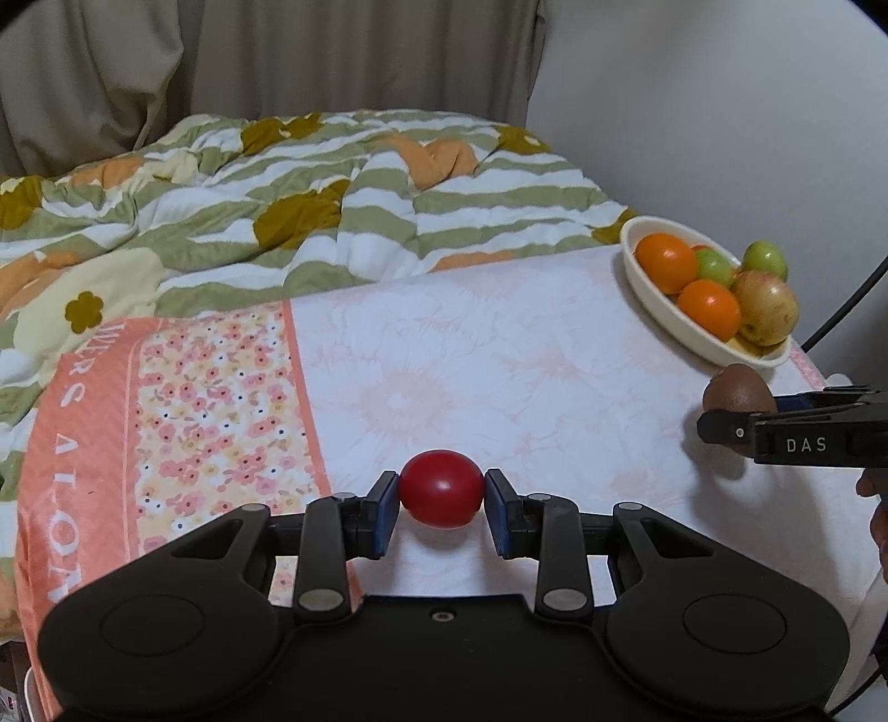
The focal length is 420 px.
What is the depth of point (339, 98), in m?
1.06
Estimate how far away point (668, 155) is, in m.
0.80
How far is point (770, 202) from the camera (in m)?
0.61
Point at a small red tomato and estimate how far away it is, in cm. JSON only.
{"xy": [442, 485], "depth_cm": 14.3}
